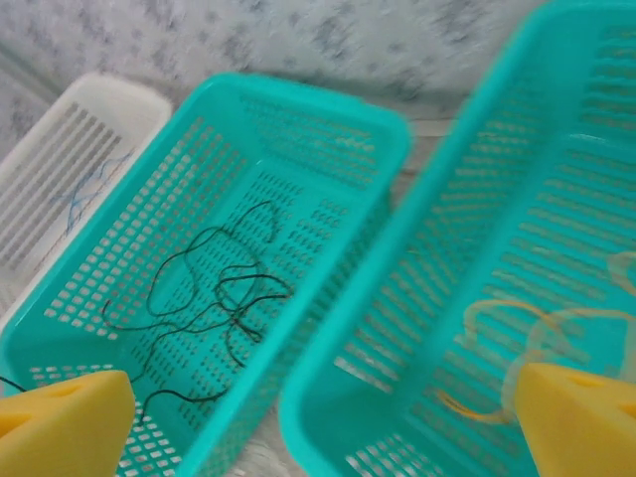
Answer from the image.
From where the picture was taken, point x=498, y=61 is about 264 millimeters away.
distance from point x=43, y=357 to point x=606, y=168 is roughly 515 millimeters
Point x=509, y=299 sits 290 millimeters from the camera.
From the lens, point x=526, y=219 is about 311 millimeters away.
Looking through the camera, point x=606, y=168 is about 302 millimeters away.
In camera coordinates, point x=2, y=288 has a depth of 525 millimeters.
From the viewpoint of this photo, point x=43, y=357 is 360 millimeters away.
